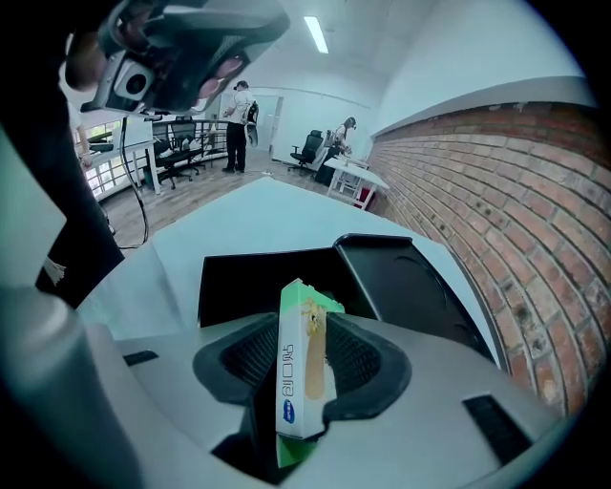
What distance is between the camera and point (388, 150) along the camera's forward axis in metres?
1.617

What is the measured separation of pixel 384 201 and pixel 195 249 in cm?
157.0

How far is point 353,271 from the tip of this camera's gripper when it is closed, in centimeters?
6.1

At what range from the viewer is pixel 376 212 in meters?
1.459

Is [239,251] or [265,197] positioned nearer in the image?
[239,251]

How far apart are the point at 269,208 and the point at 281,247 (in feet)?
0.415

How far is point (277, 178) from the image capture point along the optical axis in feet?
8.970

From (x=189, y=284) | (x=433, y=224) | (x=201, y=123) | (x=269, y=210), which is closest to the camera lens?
(x=189, y=284)

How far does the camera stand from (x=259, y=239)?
0.233 meters

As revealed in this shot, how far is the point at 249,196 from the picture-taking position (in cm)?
34.0

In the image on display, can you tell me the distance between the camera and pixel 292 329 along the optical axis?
10.1cm

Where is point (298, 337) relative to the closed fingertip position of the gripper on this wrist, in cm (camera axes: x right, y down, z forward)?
(0.2, 1.7, -1.0)

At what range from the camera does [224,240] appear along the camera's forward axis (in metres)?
0.210

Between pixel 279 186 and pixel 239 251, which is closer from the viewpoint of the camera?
pixel 239 251

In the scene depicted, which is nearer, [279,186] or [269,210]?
[269,210]

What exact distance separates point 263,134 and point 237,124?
6.233 ft

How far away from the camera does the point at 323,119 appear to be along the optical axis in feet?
9.426

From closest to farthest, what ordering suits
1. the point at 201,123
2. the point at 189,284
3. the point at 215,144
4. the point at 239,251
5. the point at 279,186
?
the point at 189,284
the point at 239,251
the point at 279,186
the point at 201,123
the point at 215,144

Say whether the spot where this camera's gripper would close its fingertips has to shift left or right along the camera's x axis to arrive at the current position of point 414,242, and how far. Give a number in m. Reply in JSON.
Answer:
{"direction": "right", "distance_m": 0.342}

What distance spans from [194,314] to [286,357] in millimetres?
105

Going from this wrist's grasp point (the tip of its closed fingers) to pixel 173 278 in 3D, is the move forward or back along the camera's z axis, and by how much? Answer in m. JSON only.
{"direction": "forward", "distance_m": 0.031}

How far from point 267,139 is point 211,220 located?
14.912 feet

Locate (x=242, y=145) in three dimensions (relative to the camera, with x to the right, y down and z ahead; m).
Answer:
(-1.164, -1.823, 2.285)

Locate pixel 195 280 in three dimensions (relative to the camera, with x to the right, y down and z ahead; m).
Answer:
(-0.132, 0.045, 0.147)

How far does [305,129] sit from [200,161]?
2682mm

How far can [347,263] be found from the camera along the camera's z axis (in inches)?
5.22

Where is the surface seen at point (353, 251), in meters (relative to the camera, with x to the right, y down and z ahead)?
(0.050, 0.009, 0.145)
